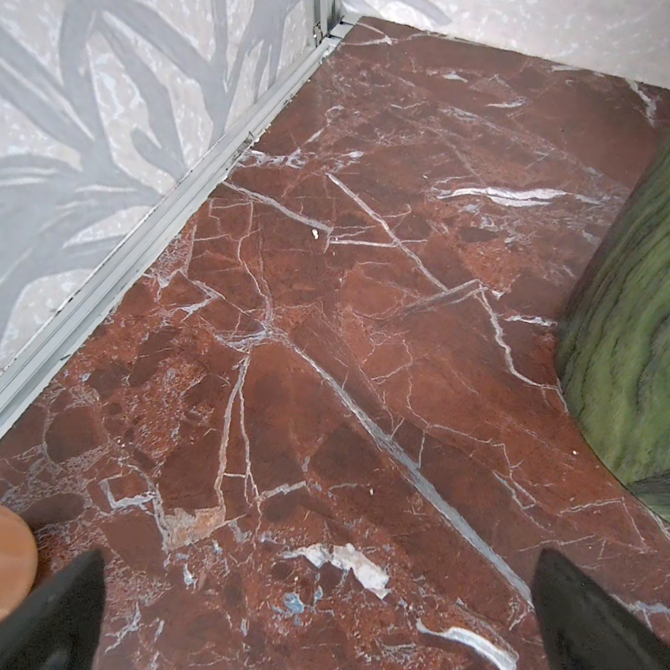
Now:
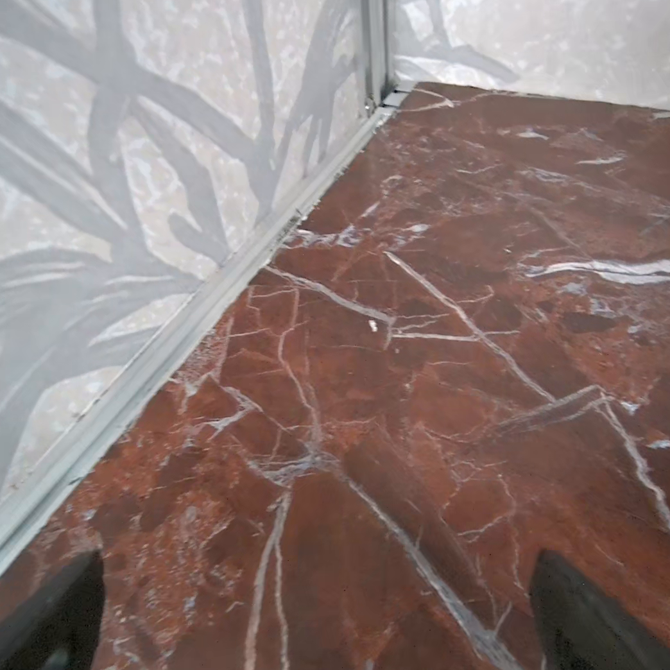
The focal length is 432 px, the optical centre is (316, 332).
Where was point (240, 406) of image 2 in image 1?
[206, 295]
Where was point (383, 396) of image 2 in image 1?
[321, 287]
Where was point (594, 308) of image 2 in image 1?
[483, 224]
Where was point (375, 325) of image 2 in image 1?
[316, 233]
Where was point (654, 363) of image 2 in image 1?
[519, 264]
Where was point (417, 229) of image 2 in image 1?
[354, 155]
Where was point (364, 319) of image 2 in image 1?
[308, 228]
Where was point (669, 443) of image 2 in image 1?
[519, 317]
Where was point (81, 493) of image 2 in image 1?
[75, 362]
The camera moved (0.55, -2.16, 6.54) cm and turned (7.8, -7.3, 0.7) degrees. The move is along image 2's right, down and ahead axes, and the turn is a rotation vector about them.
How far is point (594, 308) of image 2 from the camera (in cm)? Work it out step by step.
Match in image 1: (483, 224)
Lens distortion: small, but non-square pixels can throw off triangulation
Estimated depth ≈ 25.2 cm
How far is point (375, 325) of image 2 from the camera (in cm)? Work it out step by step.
Match in image 1: (316, 233)
Lens distortion: small, but non-square pixels can throw off triangulation
Estimated depth ≈ 27.0 cm
